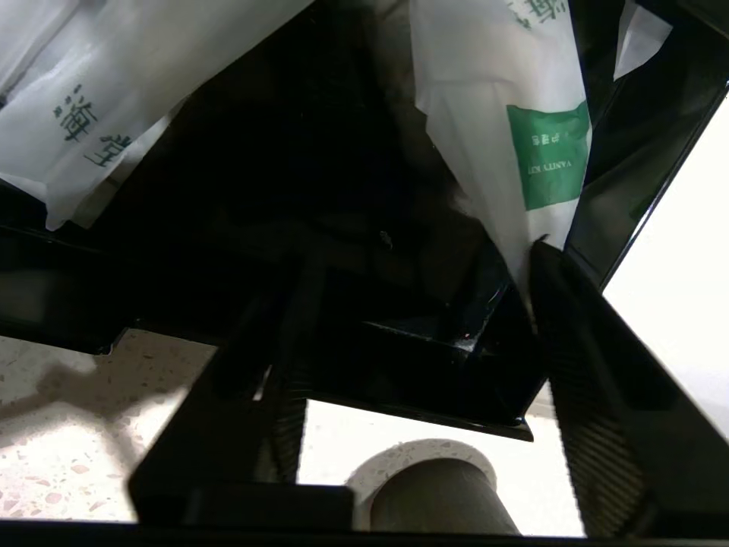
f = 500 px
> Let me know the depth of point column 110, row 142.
~12.3 cm.
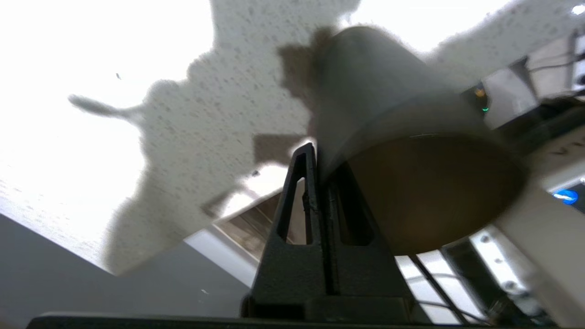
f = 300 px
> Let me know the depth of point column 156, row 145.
~22.8 cm.
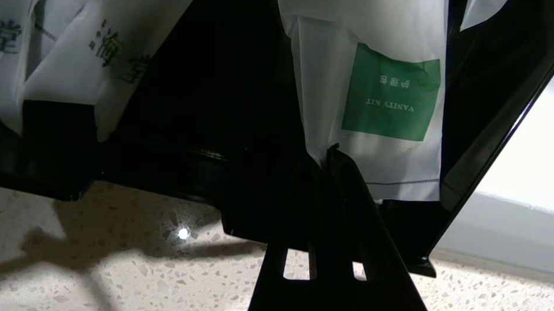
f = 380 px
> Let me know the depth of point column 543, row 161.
~36.5 cm.
